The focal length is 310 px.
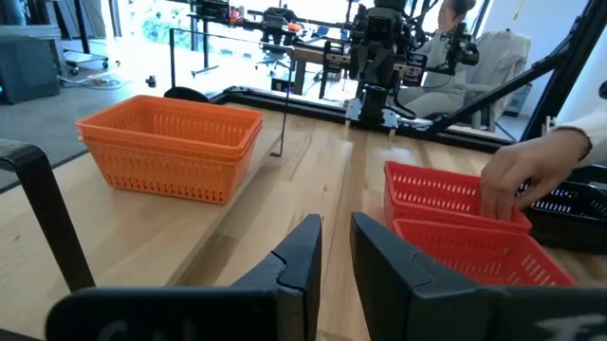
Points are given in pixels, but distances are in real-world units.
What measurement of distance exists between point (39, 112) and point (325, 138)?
3.558 metres

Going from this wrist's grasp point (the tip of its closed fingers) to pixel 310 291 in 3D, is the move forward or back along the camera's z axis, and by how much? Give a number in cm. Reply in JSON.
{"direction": "back", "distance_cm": 4.3}

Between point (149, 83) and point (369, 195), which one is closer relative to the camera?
point (369, 195)

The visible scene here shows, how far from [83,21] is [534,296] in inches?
239.39

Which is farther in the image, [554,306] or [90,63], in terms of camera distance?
[90,63]

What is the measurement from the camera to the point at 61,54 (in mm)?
3592

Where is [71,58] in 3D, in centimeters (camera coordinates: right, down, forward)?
(-316.9, -155.6, 410.1)

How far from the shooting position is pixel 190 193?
0.317 m

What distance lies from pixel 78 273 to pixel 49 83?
4.409 meters

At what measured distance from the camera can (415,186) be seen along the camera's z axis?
43.1 cm

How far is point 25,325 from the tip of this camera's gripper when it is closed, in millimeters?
222

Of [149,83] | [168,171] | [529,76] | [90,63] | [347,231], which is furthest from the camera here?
[90,63]

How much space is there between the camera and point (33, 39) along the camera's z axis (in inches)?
125.48

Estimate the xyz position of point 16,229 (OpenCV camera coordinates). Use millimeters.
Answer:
(-255, 50, 267)

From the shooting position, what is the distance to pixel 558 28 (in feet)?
10.755

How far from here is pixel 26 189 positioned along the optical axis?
109 millimetres

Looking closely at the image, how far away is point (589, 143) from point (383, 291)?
421 mm

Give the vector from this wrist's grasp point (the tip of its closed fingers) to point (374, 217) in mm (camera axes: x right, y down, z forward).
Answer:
(87, 44, 329)

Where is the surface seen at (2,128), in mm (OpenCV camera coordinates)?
(-2575, -381, 2580)

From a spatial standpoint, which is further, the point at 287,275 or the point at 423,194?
the point at 423,194

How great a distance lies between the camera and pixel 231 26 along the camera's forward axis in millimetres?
3496

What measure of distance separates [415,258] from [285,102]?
0.731m

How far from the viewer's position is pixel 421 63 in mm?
543

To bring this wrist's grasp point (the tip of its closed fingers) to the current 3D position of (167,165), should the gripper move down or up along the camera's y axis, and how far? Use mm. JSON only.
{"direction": "up", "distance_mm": 27}

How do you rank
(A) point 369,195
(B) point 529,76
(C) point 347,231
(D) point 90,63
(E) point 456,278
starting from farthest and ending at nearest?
1. (D) point 90,63
2. (B) point 529,76
3. (A) point 369,195
4. (C) point 347,231
5. (E) point 456,278

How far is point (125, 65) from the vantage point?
4.352 metres

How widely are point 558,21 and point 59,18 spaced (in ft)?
19.154
